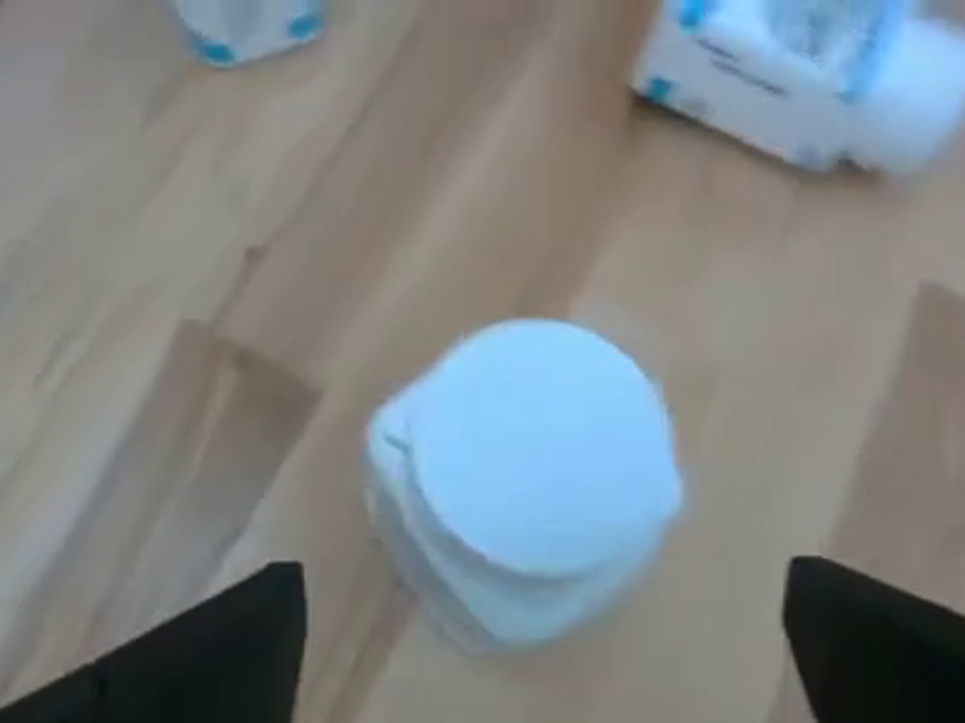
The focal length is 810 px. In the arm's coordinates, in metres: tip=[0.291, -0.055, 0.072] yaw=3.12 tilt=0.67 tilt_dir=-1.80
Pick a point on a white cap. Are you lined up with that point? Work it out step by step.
White cap: pixel (938, 63)
Spot straight below the gripper: (534, 604)
Gap right in the picture ≈ 0.120 m
Gap up in the picture ≈ 0.146 m
Picture right, in the arm's axes = (cos(yaw), sin(yaw)) = (cos(3.12), sin(3.12)) = (-1.000, 0.022)
Picture up, in the arm's axes = (-sin(yaw), cos(yaw)) = (-0.022, -1.000)
Move = gap right · picture right + gap up · picture up = 0.120 · (-1.000, 0.022) + 0.146 · (-0.022, -1.000) = (-0.123, -0.143) m
Target = tip + move = (0.291, -0.055) + (-0.123, -0.143) = (0.168, -0.198) m
Length of the move = √((-0.123)² + (-0.143)²) = 0.189 m
Lined up (within 0.02 m)? 0.189 ≥ 0.02, so no
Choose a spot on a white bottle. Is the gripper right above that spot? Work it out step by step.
White bottle: pixel (839, 78)
Spot straight below the gripper: (534, 604)
Gap right in the picture ≈ 0.091 m
Gap up in the picture ≈ 0.138 m
Picture right, in the arm's axes = (cos(yaw), sin(yaw)) = (cos(3.12), sin(3.12)) = (-1.000, 0.022)
Picture up, in the arm's axes = (-sin(yaw), cos(yaw)) = (-0.022, -1.000)
Move = gap right · picture right + gap up · picture up = 0.091 · (-1.000, 0.022) + 0.138 · (-0.022, -1.000) = (-0.094, -0.136) m
Target = tip + move = (0.291, -0.055) + (-0.094, -0.136) = (0.197, -0.191) m
Length of the move = √((-0.094)² + (-0.136)²) = 0.165 m
Lined up (within 0.02 m)? 0.165 ≥ 0.02, so no
